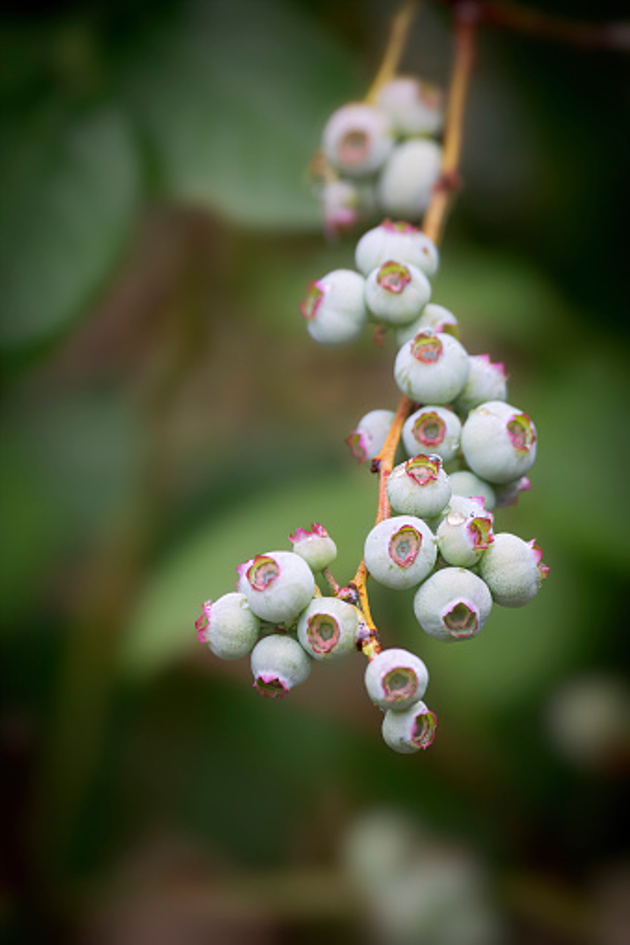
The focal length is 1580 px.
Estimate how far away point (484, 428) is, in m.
0.205
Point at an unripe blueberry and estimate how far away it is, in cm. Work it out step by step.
Location: (498, 441)
Edges: (485, 404), (510, 480)
Size in pixels = √((510 − 485)² + (480 − 404)²) = 80 px
Real size ≈ 1.0 cm
Depth = focal length × real size ÷ size in pixels = 1580 × 1.0 ÷ 80 = 19.8 cm
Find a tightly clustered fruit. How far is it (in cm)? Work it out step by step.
Location: (419, 503)
Edges: (380, 146), (385, 737)
Size in pixels = √((385 − 380)² + (737 − 146)²) = 591 px
Real size ≈ 7.4 cm
Depth = focal length × real size ÷ size in pixels = 1580 × 7.4 ÷ 591 = 19.8 cm
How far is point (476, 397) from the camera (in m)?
0.216
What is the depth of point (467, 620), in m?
0.192
